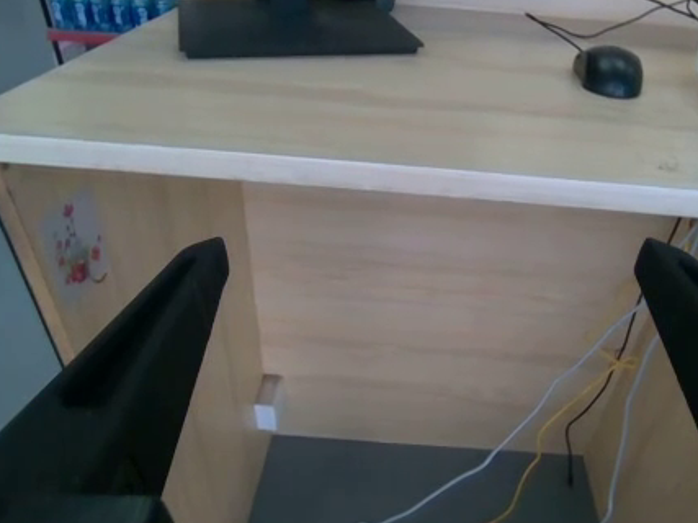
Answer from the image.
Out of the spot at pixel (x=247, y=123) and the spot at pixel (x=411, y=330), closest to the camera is the spot at pixel (x=247, y=123).
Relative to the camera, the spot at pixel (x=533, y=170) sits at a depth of 0.330 m.
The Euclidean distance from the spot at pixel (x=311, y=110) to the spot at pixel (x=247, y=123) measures 0.051 m.
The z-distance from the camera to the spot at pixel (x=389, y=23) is 0.587 m.
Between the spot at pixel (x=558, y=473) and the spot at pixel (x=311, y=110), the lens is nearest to the spot at pixel (x=311, y=110).
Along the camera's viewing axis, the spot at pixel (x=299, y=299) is 1.036 m out.
